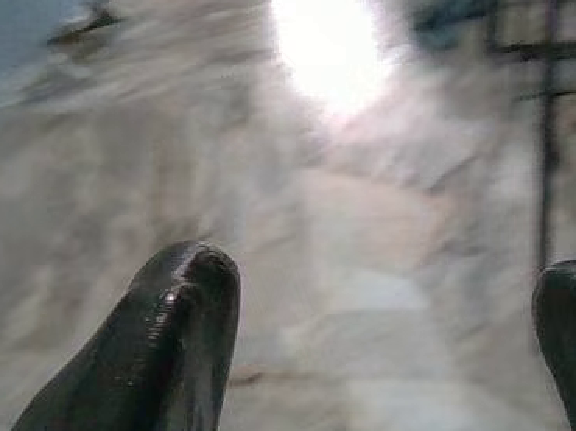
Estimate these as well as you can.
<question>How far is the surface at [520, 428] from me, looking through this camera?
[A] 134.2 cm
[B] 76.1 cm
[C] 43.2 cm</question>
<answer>B</answer>
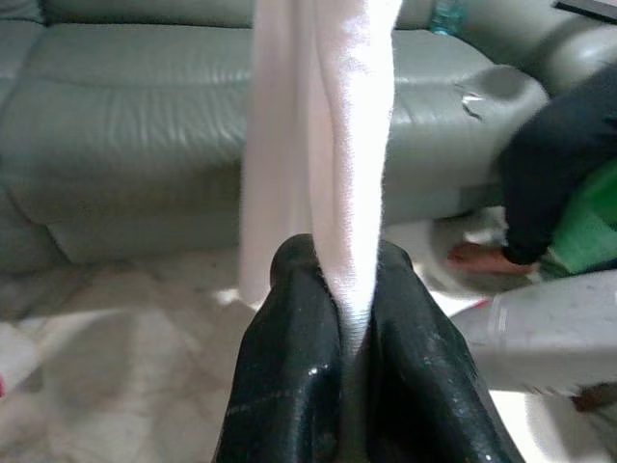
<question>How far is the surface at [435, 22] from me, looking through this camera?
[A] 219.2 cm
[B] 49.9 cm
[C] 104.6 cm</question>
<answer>C</answer>
